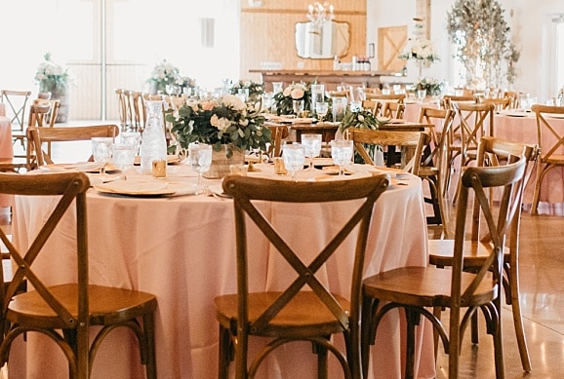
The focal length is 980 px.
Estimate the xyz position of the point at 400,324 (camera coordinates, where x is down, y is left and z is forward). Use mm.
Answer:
(506, -444, 3736)

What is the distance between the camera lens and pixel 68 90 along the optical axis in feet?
62.6

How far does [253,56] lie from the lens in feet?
67.4

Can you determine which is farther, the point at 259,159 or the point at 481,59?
the point at 481,59

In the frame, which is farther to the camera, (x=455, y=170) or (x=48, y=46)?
(x=48, y=46)

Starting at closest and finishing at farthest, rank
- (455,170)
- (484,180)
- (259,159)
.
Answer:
(484,180) → (259,159) → (455,170)

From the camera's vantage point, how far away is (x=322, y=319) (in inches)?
121

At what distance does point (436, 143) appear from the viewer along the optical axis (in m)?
7.98

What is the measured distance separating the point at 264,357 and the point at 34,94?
16434 millimetres

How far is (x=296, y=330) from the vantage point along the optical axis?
3019mm

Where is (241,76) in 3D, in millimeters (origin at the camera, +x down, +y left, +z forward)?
(-2354, 843, 20364)

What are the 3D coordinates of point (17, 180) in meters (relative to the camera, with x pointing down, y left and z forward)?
(-0.03, 0.79, 2.93)

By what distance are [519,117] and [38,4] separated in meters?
12.7

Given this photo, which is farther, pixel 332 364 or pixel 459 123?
pixel 459 123

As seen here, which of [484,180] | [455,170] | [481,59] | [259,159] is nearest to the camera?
[484,180]

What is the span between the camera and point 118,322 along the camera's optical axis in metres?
3.13

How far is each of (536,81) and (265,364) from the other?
13.3 meters

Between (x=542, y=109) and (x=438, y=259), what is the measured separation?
4.48 metres

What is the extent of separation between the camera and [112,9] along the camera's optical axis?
19838mm

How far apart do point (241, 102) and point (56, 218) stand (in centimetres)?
115

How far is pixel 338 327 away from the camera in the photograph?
308 centimetres

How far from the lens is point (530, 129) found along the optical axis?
8797mm

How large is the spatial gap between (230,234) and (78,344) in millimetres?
608
